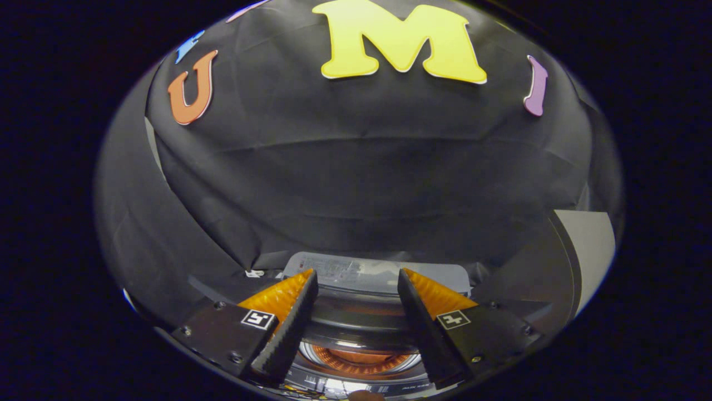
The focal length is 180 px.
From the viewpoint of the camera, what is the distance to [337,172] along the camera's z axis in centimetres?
48.6

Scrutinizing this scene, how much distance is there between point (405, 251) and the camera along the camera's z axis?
0.781 meters

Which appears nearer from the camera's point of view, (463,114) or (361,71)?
(361,71)

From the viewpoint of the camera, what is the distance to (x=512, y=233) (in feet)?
2.083

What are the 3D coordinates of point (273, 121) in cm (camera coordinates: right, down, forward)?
(-22.4, -23.7, 37.6)

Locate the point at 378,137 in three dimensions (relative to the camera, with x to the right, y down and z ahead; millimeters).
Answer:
(41, -176, 398)

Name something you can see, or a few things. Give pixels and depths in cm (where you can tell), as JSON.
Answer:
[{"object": "light grey panel", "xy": [589, 250]}, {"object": "small washing machine", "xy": [361, 326]}, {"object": "small white tag", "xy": [255, 274], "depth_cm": 90.8}, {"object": "black cloth wall", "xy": [356, 184], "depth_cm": 51.1}]

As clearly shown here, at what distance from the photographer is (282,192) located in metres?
0.562

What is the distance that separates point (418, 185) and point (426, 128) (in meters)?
0.194

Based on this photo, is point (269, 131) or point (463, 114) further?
point (269, 131)

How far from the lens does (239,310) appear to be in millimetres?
61

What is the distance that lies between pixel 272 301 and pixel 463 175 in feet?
1.761

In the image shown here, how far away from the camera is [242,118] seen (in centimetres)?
36.2

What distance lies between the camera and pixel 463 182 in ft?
1.560

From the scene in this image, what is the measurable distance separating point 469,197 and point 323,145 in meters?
0.486

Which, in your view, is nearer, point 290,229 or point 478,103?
point 478,103

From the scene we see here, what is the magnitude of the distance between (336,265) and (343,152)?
12.01 inches

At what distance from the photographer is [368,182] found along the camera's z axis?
50.4 centimetres
